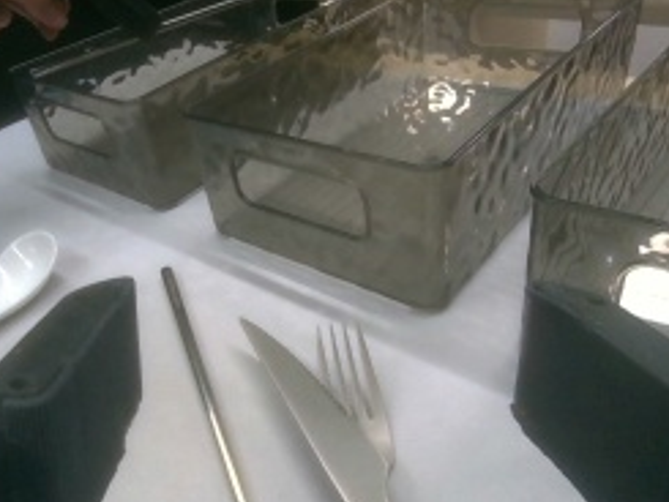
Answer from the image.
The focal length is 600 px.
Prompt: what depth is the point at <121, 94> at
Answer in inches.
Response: Close to 19.5 in.

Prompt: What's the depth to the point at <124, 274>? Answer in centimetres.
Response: Roughly 32.9 cm.

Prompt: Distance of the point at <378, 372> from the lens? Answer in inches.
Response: Maybe 10.0 in.

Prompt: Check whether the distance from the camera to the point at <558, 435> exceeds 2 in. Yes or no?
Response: Yes.

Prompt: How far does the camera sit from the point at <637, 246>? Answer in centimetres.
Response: Somewhere near 19.6 cm.

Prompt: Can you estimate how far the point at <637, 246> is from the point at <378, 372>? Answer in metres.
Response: My estimate is 0.109 m.

